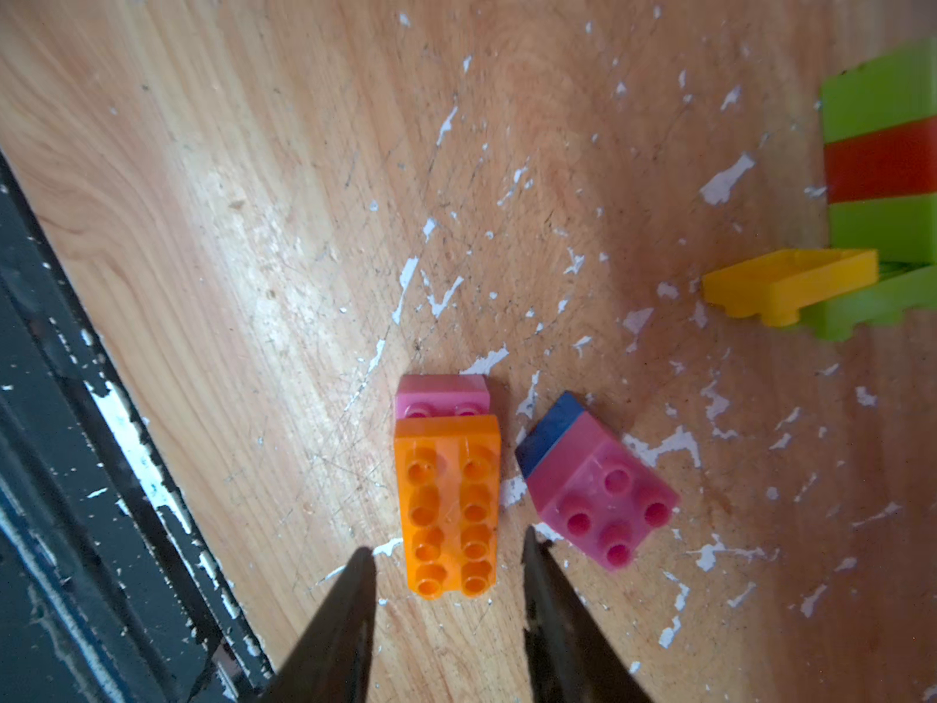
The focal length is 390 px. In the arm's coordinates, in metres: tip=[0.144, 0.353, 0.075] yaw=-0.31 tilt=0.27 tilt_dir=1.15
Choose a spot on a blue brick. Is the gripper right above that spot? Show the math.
Blue brick: pixel (565, 411)
Spot straight below the gripper: (451, 511)
Offset right in the image ≈ 0.041 m
Offset up in the image ≈ 0.019 m
Image right, in the arm's axes = (cos(yaw), sin(yaw)) = (cos(-0.31), sin(-0.31)) = (0.952, -0.305)
Image up, in the arm's axes = (-sin(yaw), cos(yaw)) = (0.305, 0.952)
Move = offset right × image right + offset up × image up = 0.041 × (0.952, -0.305) + 0.019 × (0.305, 0.952) = (0.045, 0.006) m
Goal = tip + move = (0.144, 0.353) + (0.045, 0.006) = (0.189, 0.359) m
Distance to move = √(0.045² + 0.006²) = 0.045 m
Lined up (within 0.02 m)? 0.045 ≥ 0.02, so no
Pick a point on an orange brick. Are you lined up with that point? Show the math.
Orange brick: pixel (448, 450)
Spot straight below the gripper: (451, 511)
Offset right in the image ≈ 0.000 m
Offset up in the image ≈ 0.018 m
Image right, in the arm's axes = (cos(yaw), sin(yaw)) = (cos(-0.31), sin(-0.31)) = (0.952, -0.305)
Image up, in the arm's axes = (-sin(yaw), cos(yaw)) = (0.305, 0.952)
Move = offset right × image right + offset up × image up = 0.000 × (0.952, -0.305) + 0.018 × (0.305, 0.952) = (0.005, 0.017) m
Goal = tip + move = (0.144, 0.353) + (0.005, 0.017) = (0.149, 0.370) m
Distance to move = √(0.005² + 0.017²) = 0.018 m
Lined up (within 0.02 m)? 0.018 < 0.02, so yes
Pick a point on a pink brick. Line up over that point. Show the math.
Pink brick: pixel (604, 501)
Spot straight below the gripper: (451, 511)
Offset right in the image ≈ 0.047 m
Offset up in the image ≈ 0.002 m
Image right, in the arm's axes = (cos(yaw), sin(yaw)) = (cos(-0.31), sin(-0.31)) = (0.952, -0.305)
Image up, in the arm's axes = (-sin(yaw), cos(yaw)) = (0.305, 0.952)
Move = offset right × image right + offset up × image up = 0.047 × (0.952, -0.305) + 0.002 × (0.305, 0.952) = (0.045, -0.012) m
Goal = tip + move = (0.144, 0.353) + (0.045, -0.012) = (0.189, 0.341) m
Distance to move = √(0.045² + (-0.012)²) = 0.047 m
Lined up already (within 0.02 m)? 0.047 ≥ 0.02, so no
